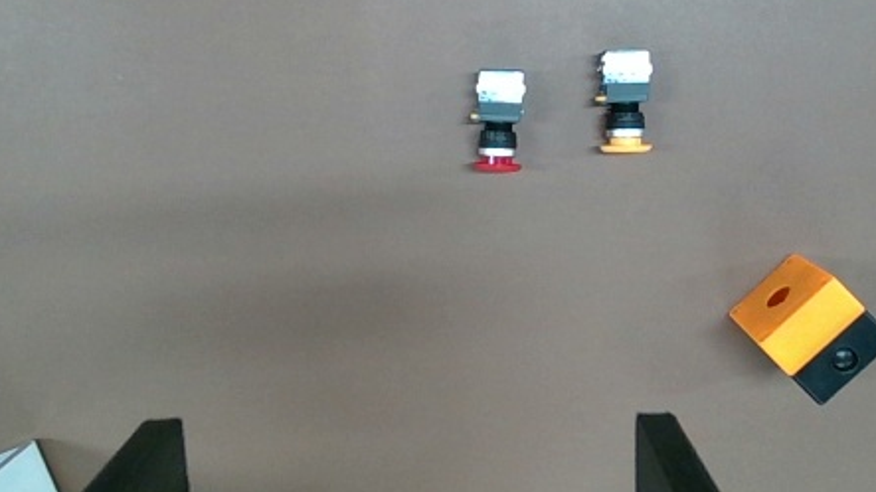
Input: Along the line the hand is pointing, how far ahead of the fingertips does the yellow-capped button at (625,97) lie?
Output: 41.1 centimetres
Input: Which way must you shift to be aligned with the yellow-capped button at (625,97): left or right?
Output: right
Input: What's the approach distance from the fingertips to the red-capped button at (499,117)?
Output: 41.5 centimetres
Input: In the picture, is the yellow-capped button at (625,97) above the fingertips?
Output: yes
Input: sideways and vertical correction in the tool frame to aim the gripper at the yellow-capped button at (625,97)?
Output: right: 13.6 centimetres / up: 5.2 centimetres
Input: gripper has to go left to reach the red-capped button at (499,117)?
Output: no
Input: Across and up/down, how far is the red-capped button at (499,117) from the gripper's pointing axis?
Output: right: 4.3 centimetres / up: 3.7 centimetres
